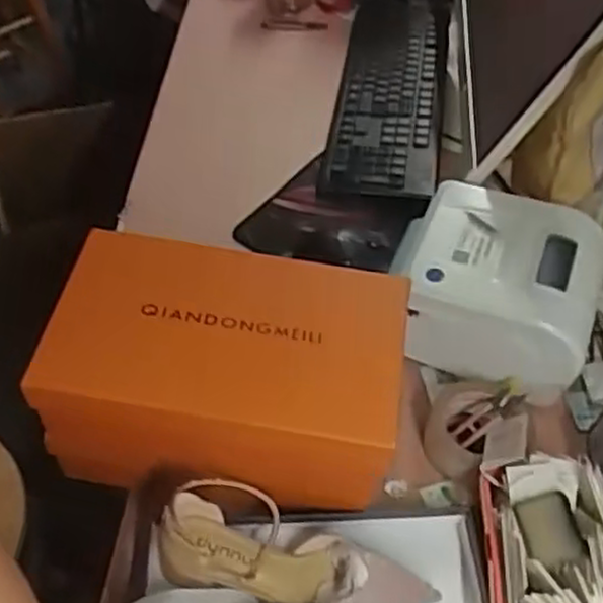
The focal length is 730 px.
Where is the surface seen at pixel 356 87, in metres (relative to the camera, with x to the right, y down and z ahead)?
(0.076, -0.296, 1.025)

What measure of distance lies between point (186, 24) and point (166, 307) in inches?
29.71

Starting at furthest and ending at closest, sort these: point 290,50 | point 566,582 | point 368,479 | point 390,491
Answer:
point 290,50
point 390,491
point 368,479
point 566,582

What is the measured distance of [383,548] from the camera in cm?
65.1

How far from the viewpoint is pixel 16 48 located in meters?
1.861

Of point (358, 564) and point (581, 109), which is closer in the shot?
point (358, 564)

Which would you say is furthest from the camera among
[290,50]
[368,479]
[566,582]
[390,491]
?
[290,50]

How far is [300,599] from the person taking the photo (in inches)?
24.29

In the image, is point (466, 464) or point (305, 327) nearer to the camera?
point (305, 327)

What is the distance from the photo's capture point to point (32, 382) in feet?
1.806

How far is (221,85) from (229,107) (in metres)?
0.041

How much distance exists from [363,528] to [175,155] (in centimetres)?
78.6

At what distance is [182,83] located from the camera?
1.215m

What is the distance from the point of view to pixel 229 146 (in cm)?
120.2

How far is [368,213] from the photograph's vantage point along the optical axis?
911 mm

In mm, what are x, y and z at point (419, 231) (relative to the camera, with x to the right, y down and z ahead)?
(126, -75, 789)

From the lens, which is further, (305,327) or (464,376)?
(464,376)

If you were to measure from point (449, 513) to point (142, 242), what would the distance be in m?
0.370

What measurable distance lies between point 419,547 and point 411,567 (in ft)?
0.061

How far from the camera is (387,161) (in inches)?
37.30

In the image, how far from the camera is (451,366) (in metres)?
0.768

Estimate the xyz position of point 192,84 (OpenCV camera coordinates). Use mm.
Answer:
(-180, -356, 1213)

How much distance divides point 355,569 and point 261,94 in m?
0.803
